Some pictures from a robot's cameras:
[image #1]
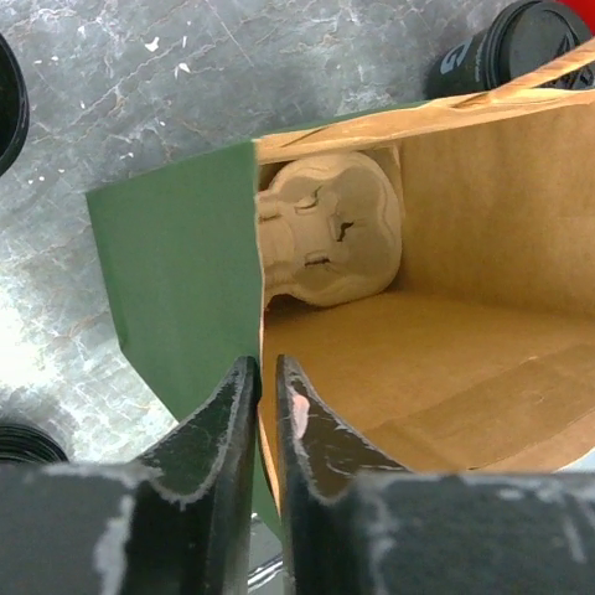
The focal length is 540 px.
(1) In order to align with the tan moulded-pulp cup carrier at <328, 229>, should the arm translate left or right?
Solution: right
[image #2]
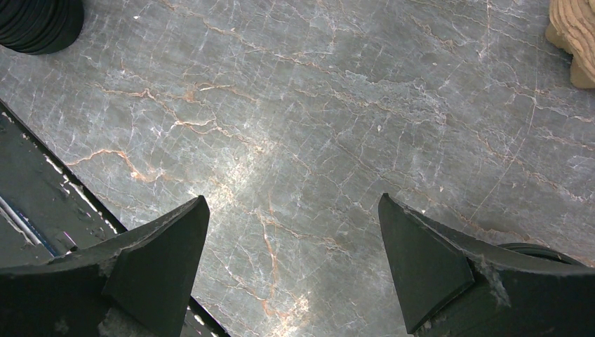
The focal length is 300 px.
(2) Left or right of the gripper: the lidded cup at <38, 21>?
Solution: left
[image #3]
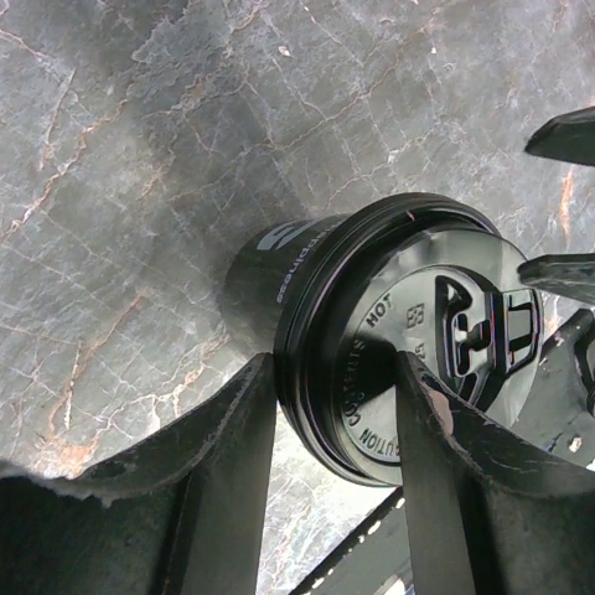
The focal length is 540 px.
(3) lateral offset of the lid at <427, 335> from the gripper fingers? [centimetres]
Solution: right 2.7 centimetres
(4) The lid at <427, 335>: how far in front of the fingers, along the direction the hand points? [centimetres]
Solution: 0.9 centimetres
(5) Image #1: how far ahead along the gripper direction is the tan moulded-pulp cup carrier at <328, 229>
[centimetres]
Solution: 19.2 centimetres
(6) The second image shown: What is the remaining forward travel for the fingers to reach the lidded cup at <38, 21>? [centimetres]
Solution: 19.6 centimetres
